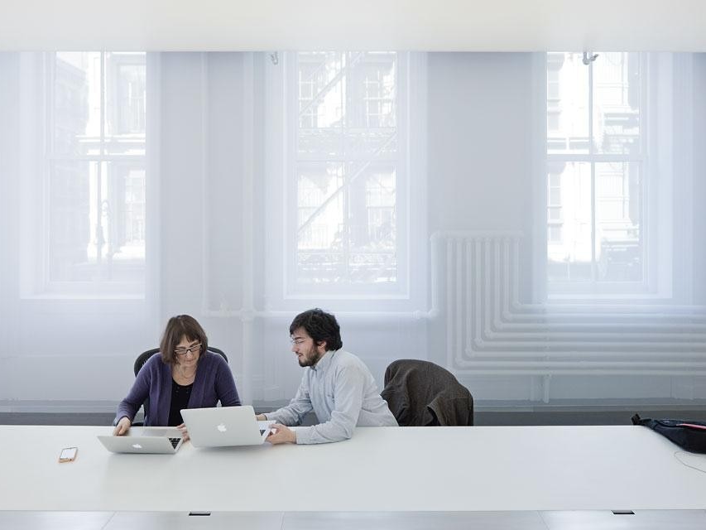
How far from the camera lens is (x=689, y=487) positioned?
2.12 metres

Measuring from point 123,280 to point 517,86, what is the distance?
314 cm

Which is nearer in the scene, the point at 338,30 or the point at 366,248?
the point at 338,30

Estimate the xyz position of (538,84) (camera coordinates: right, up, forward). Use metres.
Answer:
(1.32, 1.28, 5.00)

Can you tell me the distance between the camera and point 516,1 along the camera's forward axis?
11.7 ft

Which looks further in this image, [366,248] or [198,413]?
[366,248]

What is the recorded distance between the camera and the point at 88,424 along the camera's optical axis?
4.60 metres

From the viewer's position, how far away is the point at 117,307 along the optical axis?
500cm

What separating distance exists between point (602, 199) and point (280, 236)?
7.72 ft

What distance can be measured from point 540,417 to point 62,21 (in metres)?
3.93

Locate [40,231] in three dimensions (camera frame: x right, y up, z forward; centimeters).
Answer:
(-226, 24, 500)

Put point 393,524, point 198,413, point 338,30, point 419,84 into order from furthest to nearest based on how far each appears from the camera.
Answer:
1. point 419,84
2. point 338,30
3. point 393,524
4. point 198,413

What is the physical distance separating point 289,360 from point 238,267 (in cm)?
76

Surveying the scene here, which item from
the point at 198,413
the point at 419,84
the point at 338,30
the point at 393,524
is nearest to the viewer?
the point at 198,413

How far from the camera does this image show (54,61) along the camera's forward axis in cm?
498

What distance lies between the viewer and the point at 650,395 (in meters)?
5.11

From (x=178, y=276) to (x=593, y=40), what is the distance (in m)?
3.18

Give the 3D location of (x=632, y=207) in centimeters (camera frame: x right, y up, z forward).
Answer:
(203, 42, 512)

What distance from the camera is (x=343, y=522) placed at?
277cm

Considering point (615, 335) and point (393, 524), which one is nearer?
point (393, 524)

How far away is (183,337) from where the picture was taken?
288cm

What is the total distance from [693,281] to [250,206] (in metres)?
3.23

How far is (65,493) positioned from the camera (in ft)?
6.62
